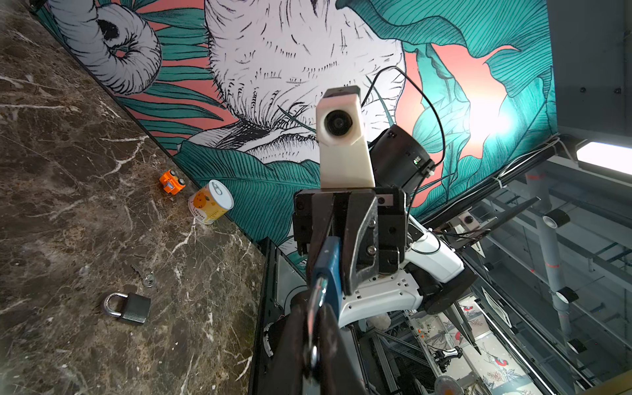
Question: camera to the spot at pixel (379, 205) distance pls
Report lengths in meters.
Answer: 0.200

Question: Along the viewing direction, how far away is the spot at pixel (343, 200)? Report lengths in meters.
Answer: 0.183

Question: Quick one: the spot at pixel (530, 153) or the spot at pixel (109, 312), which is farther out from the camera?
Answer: spot at pixel (530, 153)

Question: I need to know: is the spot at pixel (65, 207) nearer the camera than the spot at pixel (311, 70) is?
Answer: yes

